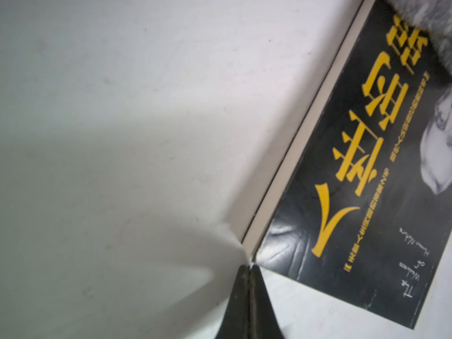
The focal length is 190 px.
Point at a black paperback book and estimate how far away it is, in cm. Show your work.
Location: (359, 222)
Edge pixels: (329, 294), (433, 48)
Size in the image = √((433 - 329)² + (294 - 48)²) = 267 px
Actual size ≈ 15.7 cm
Depth = focal length · actual size / size in the image = 190 · 15.7 / 267 = 11.2 cm
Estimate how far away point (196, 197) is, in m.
0.085
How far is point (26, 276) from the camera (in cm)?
6.8
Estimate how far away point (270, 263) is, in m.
0.088
